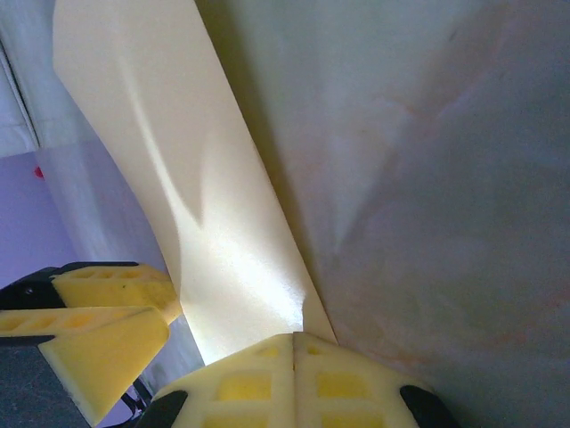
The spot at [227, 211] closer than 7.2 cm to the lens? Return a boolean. False
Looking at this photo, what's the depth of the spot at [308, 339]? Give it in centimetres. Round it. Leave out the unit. 8
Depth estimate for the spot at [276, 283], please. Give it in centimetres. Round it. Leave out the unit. 9
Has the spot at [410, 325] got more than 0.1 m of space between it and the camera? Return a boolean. False
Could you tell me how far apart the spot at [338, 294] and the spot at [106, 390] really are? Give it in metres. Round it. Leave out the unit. 0.10
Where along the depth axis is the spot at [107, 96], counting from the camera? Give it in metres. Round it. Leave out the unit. 0.15
